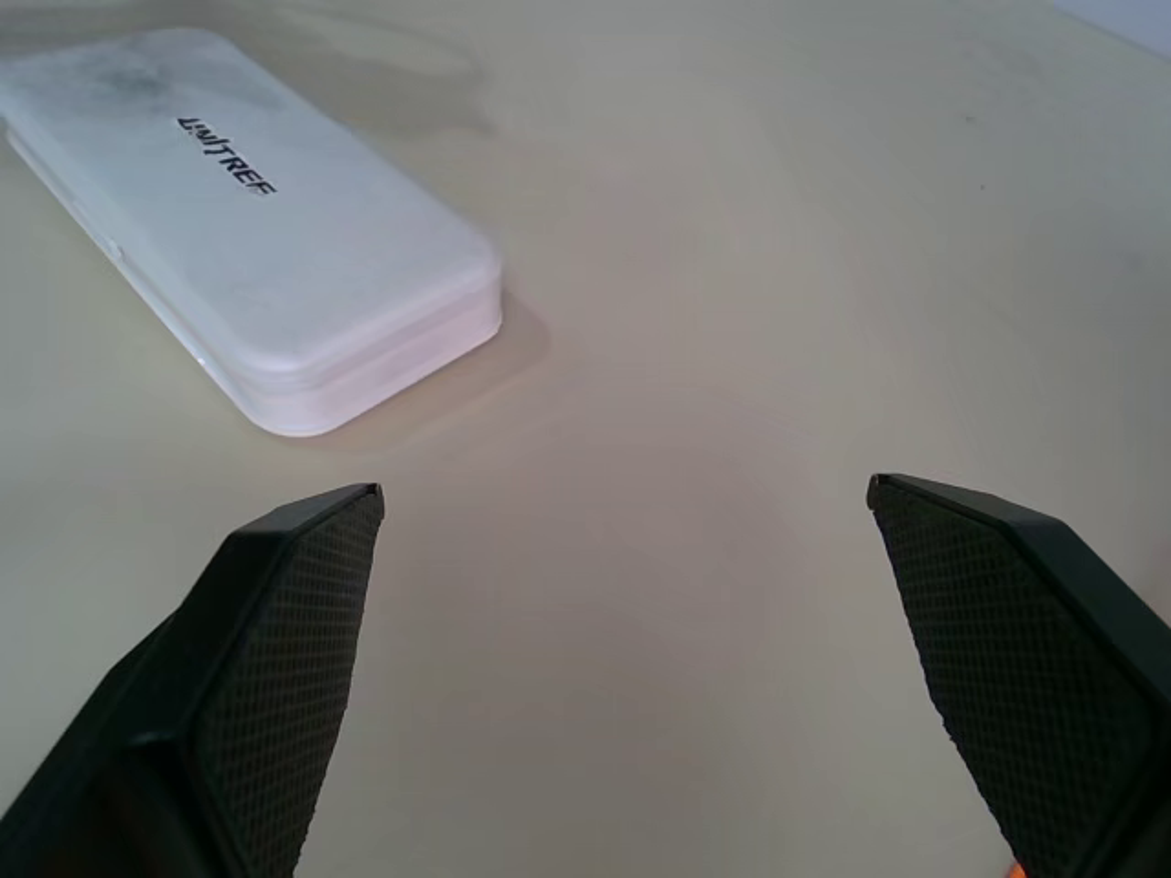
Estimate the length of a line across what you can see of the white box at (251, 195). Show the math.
True size ≈ 7.6 cm
Endpoints: (141, 293), (335, 123)
Size in the image = √((335 − 141)² + (293 − 123)²) = 258 px
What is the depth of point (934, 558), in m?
0.086
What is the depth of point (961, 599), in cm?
7.9
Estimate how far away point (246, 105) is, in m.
0.219
